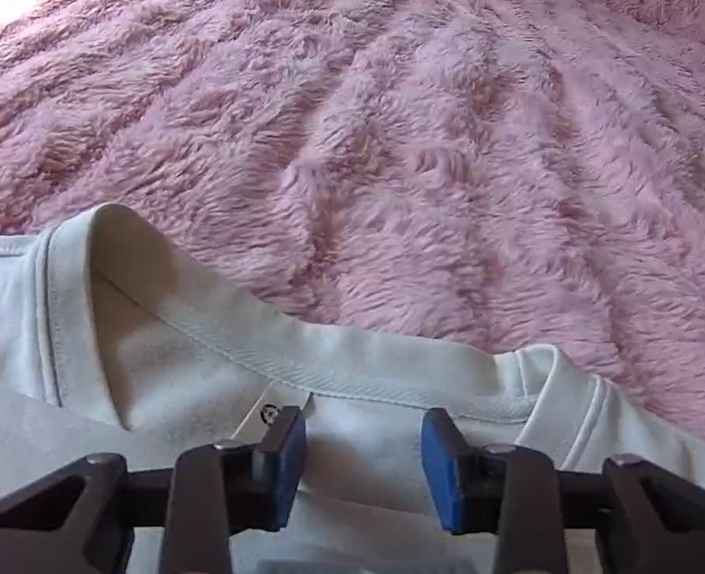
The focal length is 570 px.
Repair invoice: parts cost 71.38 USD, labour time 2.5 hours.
Quick check: how far is the neckline @ (217,321) from the spot at pixel (427,301)? -> Roughly 0.081 metres.
What's nearer the camera in this picture, the neckline @ (217,321) or the spot at pixel (616,474)? -> That's the spot at pixel (616,474).
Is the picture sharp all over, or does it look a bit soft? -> It looks a bit soft, with fine details slightly smeared.
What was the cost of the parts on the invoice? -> The parts cost 71.38 USD.
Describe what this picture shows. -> A gripper with two dark jaws with blue tips is held over a white garment with its collar showing, lying on a fluffy pink surface.
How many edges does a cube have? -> A cube has 12 edges.
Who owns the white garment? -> The photo can't show who owns it, so I can't tell.
